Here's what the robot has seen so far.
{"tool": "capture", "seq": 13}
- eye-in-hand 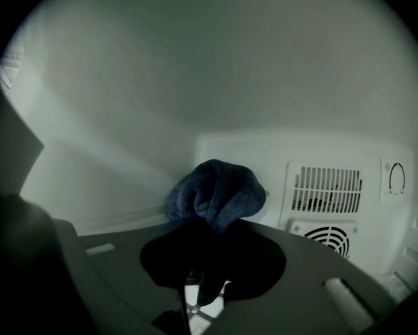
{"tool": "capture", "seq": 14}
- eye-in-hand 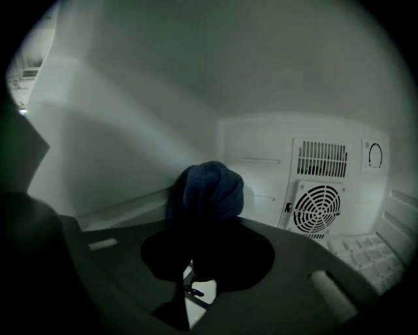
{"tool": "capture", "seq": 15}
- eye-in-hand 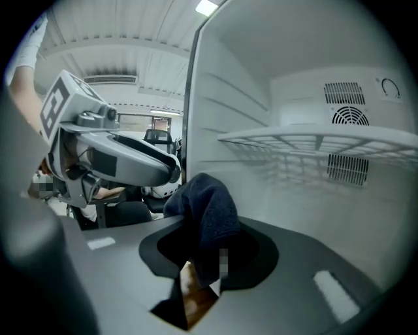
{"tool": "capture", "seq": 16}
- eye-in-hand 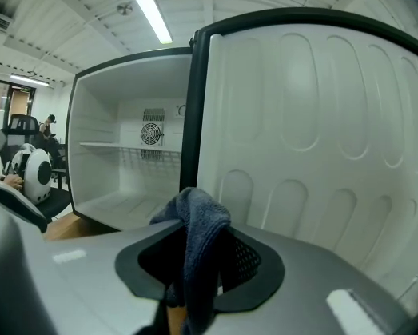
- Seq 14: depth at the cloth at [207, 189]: 10 centimeters.
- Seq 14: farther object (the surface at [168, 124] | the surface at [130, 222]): The surface at [168, 124].
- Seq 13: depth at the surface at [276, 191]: 10 centimeters.
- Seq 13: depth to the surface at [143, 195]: 9 centimeters.
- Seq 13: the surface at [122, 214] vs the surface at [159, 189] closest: The surface at [122, 214].
